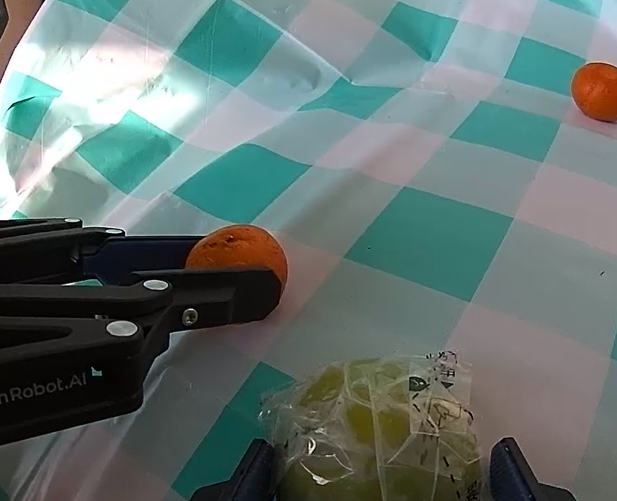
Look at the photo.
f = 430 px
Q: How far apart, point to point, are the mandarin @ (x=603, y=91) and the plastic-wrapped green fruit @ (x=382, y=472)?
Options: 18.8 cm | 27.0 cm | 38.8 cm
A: 27.0 cm
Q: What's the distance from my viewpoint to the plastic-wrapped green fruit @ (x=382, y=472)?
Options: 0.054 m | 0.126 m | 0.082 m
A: 0.082 m
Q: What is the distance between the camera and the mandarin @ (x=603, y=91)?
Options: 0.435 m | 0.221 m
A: 0.221 m
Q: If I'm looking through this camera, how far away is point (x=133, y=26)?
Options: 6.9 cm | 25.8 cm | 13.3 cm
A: 25.8 cm
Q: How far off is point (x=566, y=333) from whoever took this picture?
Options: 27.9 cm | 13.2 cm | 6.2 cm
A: 13.2 cm
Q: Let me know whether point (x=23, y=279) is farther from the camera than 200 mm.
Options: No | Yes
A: No
